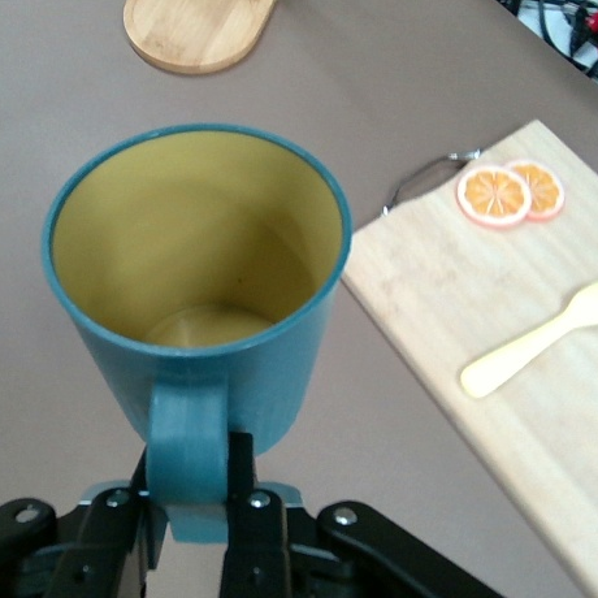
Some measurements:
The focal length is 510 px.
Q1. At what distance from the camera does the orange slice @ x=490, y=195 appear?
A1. 41.4 cm.

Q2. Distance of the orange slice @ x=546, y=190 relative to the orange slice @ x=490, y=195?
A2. 5.2 cm.

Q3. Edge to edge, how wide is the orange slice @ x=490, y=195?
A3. 5.8 cm.

